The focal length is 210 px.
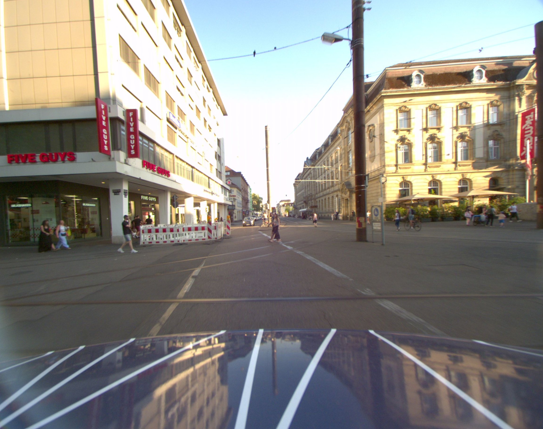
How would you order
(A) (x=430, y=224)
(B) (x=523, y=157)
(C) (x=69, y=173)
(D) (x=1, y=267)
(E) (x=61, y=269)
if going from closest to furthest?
(E) (x=61, y=269) < (D) (x=1, y=267) < (C) (x=69, y=173) < (A) (x=430, y=224) < (B) (x=523, y=157)

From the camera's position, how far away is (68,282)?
5.59 metres

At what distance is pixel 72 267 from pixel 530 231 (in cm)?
2406

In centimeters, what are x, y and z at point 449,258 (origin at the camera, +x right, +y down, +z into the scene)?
(579, 145, 724)

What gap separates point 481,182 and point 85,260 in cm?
4169

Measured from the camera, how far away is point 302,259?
25.6 ft

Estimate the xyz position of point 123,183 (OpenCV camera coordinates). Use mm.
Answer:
(-9221, -1883, 12943)

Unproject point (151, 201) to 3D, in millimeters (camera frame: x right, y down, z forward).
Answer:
(-12907, -1385, 22348)

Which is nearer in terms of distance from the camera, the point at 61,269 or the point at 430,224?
the point at 61,269

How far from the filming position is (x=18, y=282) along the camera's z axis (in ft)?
18.3

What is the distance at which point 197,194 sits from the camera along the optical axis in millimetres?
24147

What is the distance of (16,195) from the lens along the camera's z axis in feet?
40.1

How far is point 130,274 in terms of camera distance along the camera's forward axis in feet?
20.6

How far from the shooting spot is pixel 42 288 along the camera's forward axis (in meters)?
5.15

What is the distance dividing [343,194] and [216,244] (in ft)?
108

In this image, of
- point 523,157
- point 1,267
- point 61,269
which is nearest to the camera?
point 61,269

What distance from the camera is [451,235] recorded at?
13345 millimetres

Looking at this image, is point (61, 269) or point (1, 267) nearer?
point (61, 269)

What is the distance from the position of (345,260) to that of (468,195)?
3161 cm

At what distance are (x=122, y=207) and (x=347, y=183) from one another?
3391cm

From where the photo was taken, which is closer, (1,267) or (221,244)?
(1,267)

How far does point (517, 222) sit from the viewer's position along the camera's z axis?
19607 mm

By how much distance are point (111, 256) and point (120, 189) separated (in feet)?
17.0
